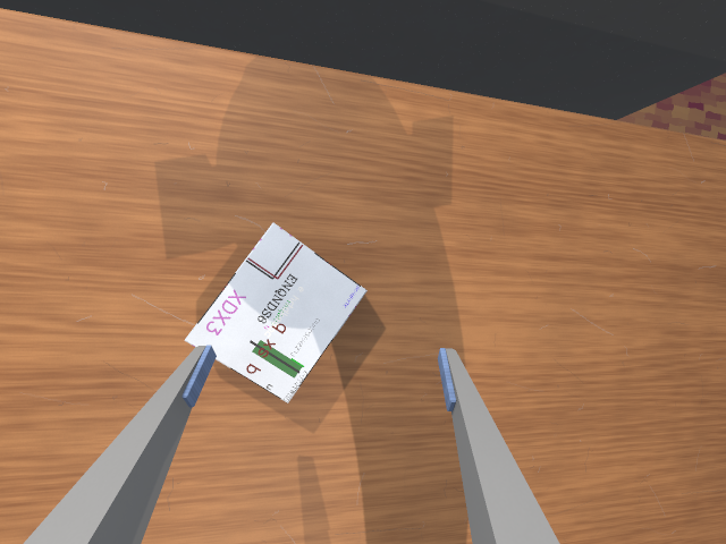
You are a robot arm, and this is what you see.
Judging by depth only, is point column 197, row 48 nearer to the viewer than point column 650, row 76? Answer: Yes
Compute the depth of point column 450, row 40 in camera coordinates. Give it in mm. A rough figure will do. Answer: Roughly 682 mm
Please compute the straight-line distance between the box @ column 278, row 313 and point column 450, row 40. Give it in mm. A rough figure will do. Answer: Roughly 746 mm
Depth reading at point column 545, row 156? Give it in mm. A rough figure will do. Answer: Roughly 247 mm
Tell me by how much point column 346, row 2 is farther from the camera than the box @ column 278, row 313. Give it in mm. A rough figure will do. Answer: Roughly 411 mm
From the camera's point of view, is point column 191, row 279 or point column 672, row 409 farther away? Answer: Point column 672, row 409
